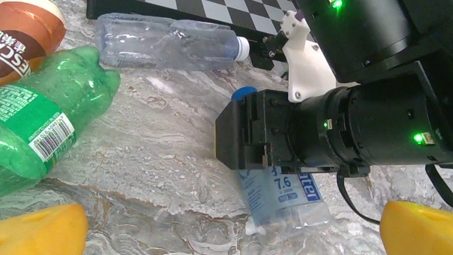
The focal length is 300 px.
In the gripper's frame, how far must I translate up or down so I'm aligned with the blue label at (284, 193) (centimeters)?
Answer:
down: 9.7
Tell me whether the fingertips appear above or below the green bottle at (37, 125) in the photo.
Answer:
below
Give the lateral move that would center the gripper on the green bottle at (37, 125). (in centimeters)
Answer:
left: 12.4
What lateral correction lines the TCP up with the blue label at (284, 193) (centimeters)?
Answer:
right: 4.4
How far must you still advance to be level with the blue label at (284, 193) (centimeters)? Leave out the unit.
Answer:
12.2
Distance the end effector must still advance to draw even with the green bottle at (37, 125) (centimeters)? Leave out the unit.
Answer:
9.3
